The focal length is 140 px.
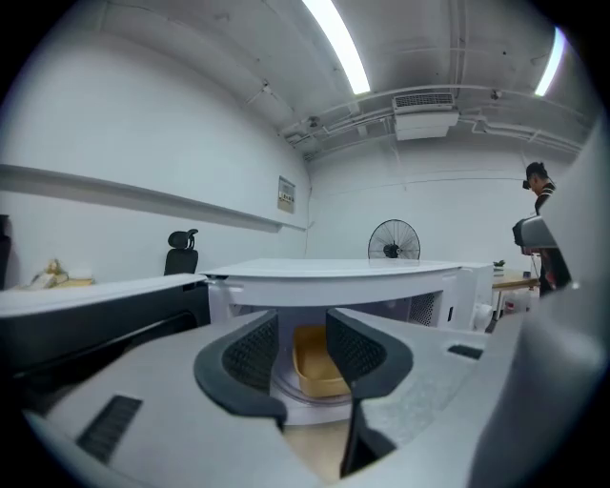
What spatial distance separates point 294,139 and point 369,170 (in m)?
1.474

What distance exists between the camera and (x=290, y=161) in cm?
243.8

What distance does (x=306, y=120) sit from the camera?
1.759 meters

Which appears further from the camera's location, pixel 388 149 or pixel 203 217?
pixel 388 149

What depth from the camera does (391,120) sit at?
178.4cm

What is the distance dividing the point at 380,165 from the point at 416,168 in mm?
632

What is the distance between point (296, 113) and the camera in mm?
1843

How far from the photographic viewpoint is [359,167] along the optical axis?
7.947ft

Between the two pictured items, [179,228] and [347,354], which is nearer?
[347,354]

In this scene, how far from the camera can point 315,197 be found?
2914 millimetres

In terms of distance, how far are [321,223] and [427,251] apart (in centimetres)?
192.2

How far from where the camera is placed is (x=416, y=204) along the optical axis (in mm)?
1917

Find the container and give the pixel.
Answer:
[317, 365]

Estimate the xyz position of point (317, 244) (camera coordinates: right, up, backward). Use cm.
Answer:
(28.8, -7.2, -281.9)

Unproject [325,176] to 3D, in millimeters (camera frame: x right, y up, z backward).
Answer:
(459, 1328, -2804)

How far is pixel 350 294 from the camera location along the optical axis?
0.402 ft

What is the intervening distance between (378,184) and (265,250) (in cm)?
221.2

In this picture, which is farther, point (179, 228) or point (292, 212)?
point (292, 212)
